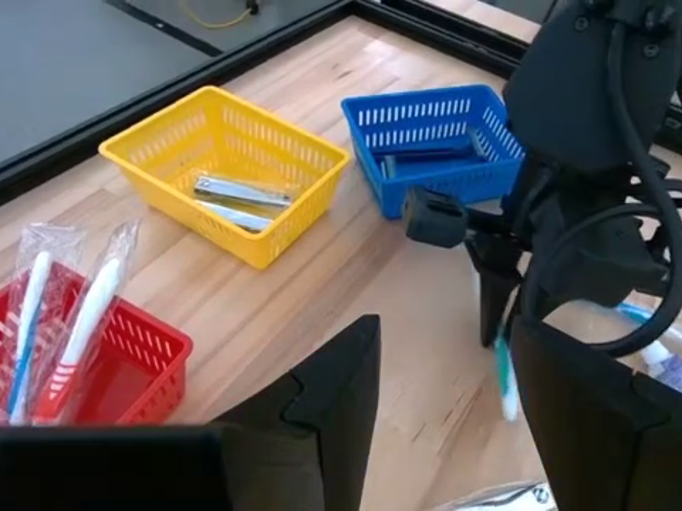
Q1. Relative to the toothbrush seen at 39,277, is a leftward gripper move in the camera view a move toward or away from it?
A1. toward

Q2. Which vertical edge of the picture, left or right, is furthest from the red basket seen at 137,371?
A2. right

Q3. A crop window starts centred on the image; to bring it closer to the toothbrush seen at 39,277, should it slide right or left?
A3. left

